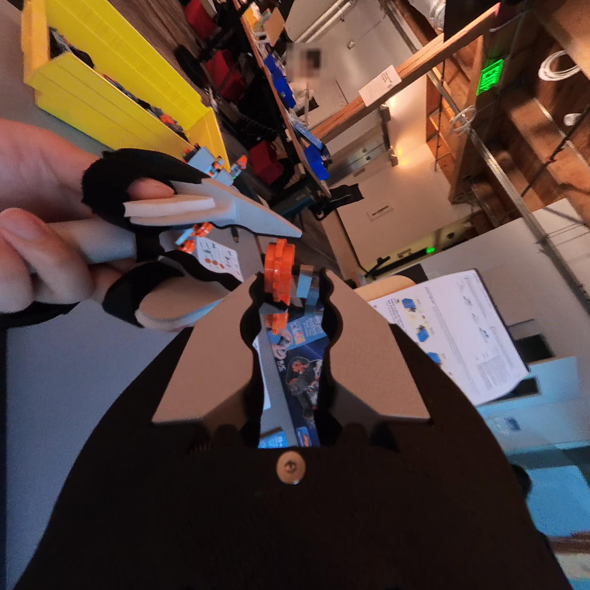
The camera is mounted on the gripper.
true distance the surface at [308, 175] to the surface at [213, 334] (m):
2.58
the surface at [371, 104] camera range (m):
3.03
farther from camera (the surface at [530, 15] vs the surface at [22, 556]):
surface at [530, 15]
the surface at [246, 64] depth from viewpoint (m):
3.09
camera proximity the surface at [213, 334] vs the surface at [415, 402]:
surface at [415, 402]
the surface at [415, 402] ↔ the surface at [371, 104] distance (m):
3.90
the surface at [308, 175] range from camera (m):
2.39
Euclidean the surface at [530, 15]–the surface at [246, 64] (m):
3.14
